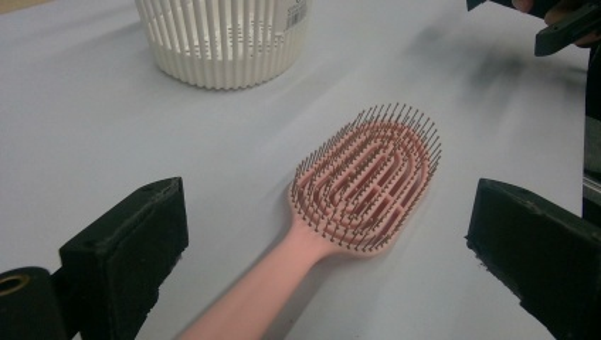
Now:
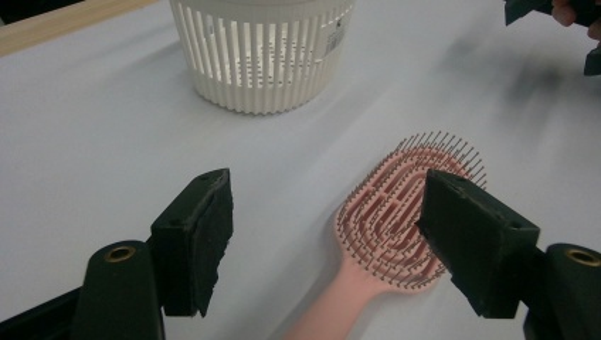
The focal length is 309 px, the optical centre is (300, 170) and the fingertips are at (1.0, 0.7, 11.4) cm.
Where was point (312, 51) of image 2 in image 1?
[271, 25]
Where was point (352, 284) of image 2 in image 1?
[300, 244]
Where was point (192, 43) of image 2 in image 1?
[149, 15]
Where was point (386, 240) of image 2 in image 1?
[340, 205]
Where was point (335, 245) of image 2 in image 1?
[287, 210]
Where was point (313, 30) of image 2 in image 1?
[271, 3]
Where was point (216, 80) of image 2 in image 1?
[175, 54]
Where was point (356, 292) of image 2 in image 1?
[304, 251]
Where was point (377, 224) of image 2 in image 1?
[332, 191]
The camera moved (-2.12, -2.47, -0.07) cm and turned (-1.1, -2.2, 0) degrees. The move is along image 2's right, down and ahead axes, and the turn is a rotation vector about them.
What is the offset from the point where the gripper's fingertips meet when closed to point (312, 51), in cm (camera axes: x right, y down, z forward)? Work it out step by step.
Match in image 1: (271, 25)
Lens distortion: small
Without the rotation = (271, 25) rotated by (1.1, 2.2, 0) degrees = (283, 18)
Shift in y = 18 - 51 = -33 px
Pixels from centre = 18 - 170 = -152 px
Depth = (focal length · move down - pixels from centre · move ahead) / shift = (309 · (-2.47) - (-152) · (-0.07)) / (-33) = (-763.23 - 10.64) / (-33) = -773.87 / (-33) = 23.5 cm
Right of the camera = (x - centre x) · depth / focal length = (312 - 300) · 23.5 / 309 = 0.9 cm
Down from the camera = (y - centre y) · depth / focal length = (51 - 170) · 23.5 / 309 = -9.1 cm
Offset = (right, down, depth) - fingertips = (0.9, -9.1, 23.5) - (1.0, 0.7, 11.4) = (-0.1, -9.8, 12.1) cm
Would closing now pinch that exact spot? no
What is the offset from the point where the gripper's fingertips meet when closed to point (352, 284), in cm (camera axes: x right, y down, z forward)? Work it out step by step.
Match in image 1: (300, 244)
Lens distortion: small
Without the rotation = (300, 244) rotated by (1.1, 2.2, 0) degrees = (312, 238)
Shift in y = 238 - 284 = -46 px
Pixels from centre = 238 - 170 = 68 px
Depth = (focal length · move down - pixels from centre · move ahead) / shift = (309 · (-2.47) - 68 · (-0.07)) / (-46) = (-763.23 - (-4.76)) / (-46) = -758.47 / (-46) = 16.5 cm
Right of the camera = (x - centre x) · depth / focal length = (352 - 300) · 16.5 / 309 = 2.8 cm
Down from the camera = (y - centre y) · depth / focal length = (284 - 170) · 16.5 / 309 = 6.1 cm
Offset = (right, down, depth) - fingertips = (2.8, 6.1, 16.5) - (1.0, 0.7, 11.4) = (1.8, 5.4, 5.1) cm
Would closing now pinch that exact spot? no
